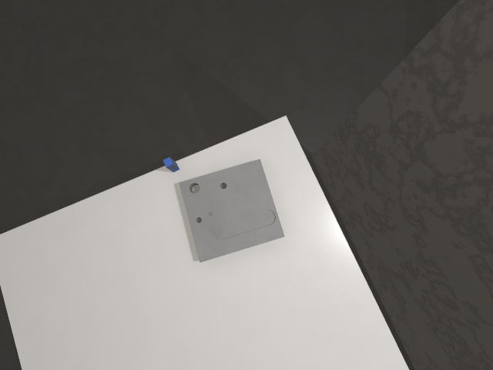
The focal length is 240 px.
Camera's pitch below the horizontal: 81 degrees
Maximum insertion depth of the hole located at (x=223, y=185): 0.016 m
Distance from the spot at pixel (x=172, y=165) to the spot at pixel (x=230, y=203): 0.146 m
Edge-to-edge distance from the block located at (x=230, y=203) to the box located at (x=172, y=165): 0.034 m
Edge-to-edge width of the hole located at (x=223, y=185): 0.014 m
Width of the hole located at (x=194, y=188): 0.022 m
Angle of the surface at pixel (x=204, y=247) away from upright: 90 degrees
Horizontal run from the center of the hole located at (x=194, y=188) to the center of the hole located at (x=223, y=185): 0.062 m
